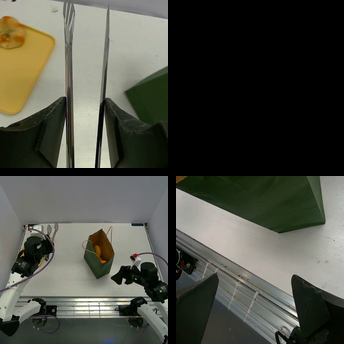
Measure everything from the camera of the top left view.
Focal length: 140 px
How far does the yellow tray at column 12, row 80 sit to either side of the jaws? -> Roughly 24.9 cm left.
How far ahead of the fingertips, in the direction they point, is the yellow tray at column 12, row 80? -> 20.9 cm ahead.
